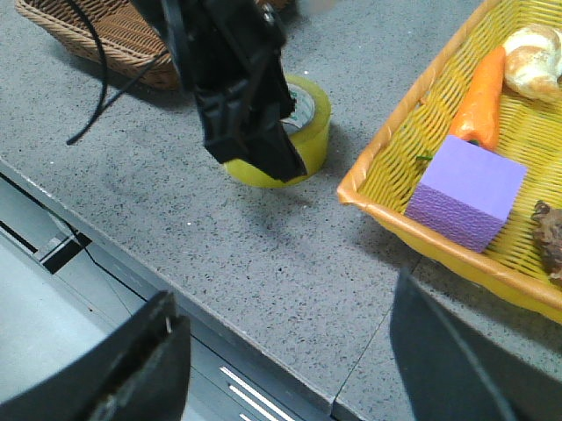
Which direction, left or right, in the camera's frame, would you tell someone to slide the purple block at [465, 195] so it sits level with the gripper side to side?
left

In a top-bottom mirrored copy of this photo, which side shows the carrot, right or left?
right

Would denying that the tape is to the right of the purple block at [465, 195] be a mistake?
no

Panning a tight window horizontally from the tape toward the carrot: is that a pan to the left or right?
right

